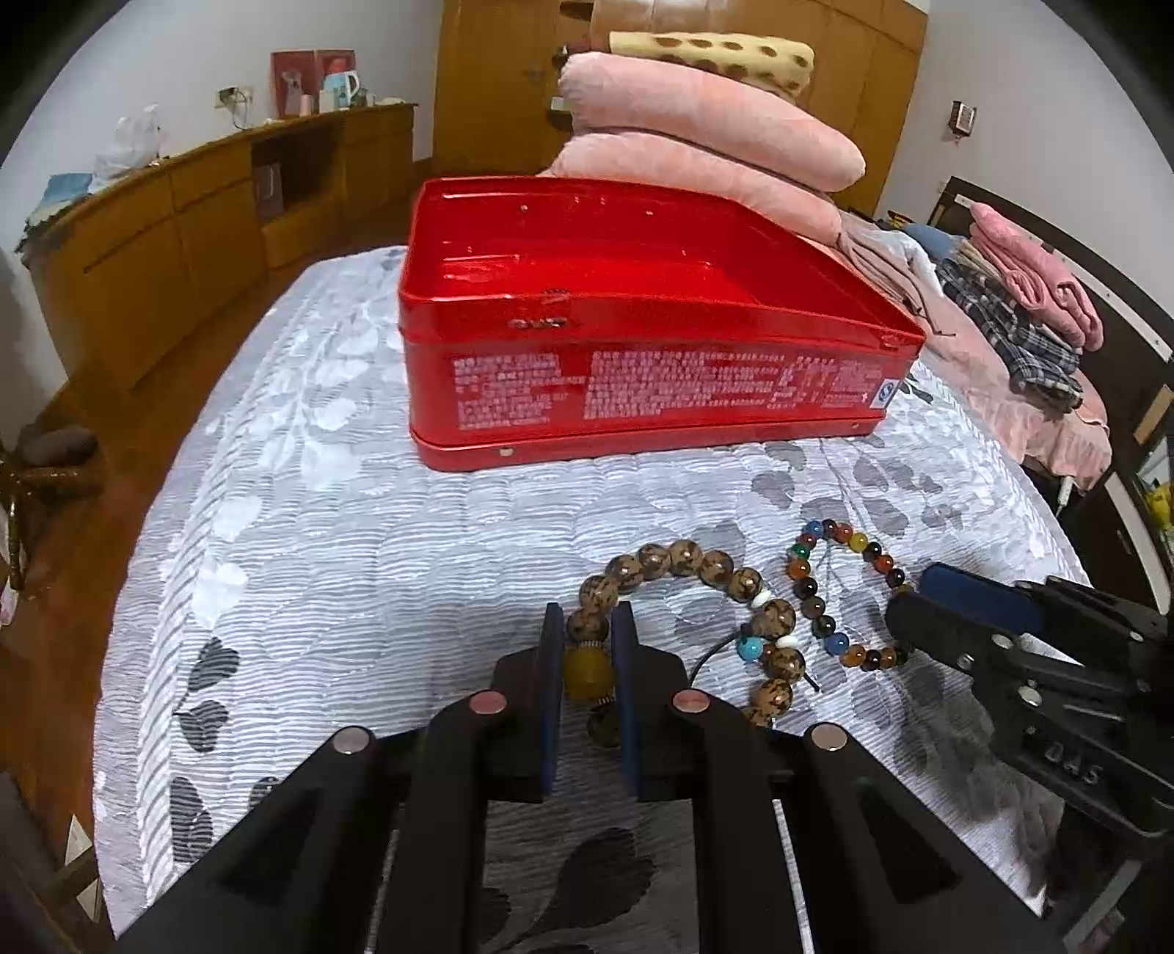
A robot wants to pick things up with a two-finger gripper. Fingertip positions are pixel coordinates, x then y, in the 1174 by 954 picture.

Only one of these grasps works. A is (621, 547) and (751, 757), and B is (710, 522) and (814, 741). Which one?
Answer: B

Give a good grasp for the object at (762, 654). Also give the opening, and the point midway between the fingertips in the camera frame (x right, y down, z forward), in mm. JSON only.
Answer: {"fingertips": [[679, 527], [804, 718]], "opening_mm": 78, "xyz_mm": [49, 38, 134]}

